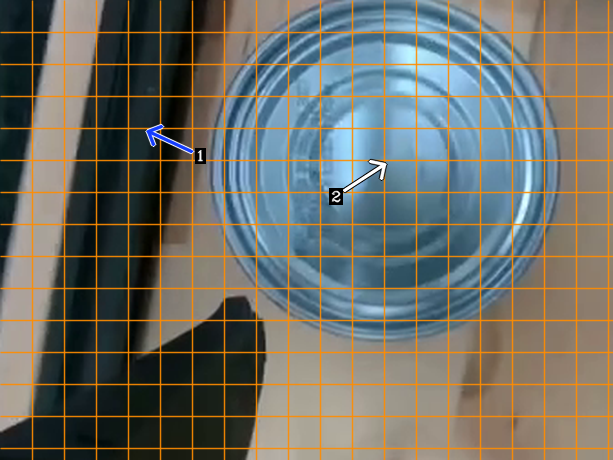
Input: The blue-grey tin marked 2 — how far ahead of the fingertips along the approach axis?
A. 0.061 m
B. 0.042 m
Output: B
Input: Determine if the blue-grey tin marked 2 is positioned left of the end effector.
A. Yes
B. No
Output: A
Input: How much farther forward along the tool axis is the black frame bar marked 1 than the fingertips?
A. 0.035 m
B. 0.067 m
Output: B
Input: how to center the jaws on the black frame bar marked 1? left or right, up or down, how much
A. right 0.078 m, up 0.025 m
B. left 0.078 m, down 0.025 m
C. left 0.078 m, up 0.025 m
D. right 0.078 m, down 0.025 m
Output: C
